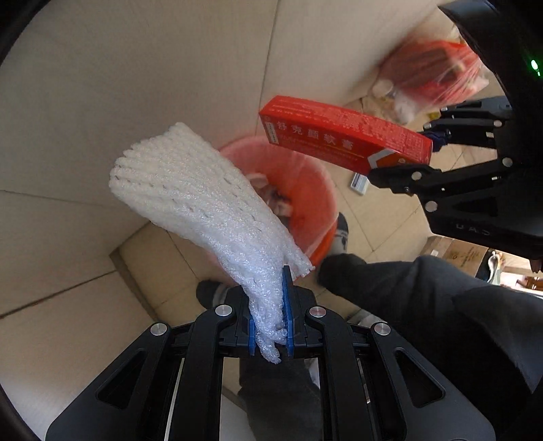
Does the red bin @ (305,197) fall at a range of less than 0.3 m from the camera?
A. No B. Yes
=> A. No
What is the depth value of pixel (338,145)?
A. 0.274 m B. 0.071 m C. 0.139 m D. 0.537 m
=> C. 0.139 m
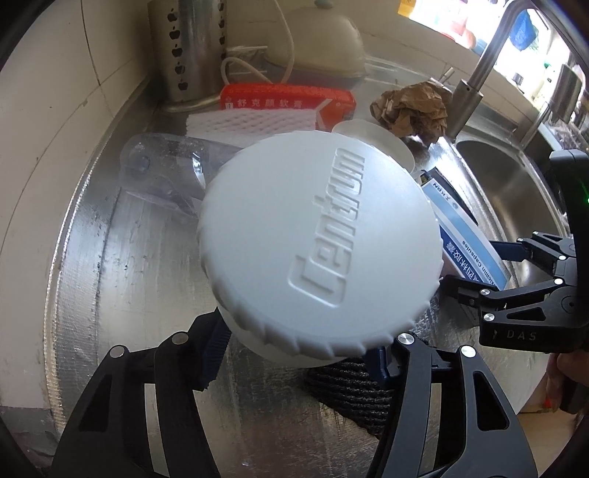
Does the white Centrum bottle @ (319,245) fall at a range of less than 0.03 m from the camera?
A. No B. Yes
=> A. No
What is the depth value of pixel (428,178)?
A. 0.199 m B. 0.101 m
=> A. 0.199 m
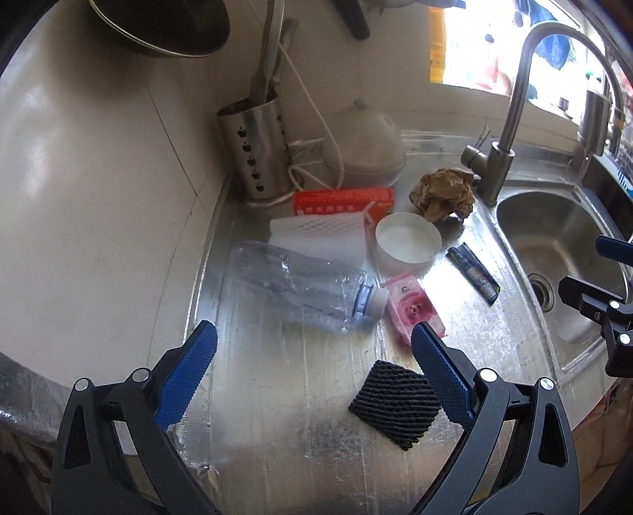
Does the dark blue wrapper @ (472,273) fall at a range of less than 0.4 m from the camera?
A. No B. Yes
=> B. Yes
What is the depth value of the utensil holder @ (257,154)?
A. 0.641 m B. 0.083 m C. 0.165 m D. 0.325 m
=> D. 0.325 m
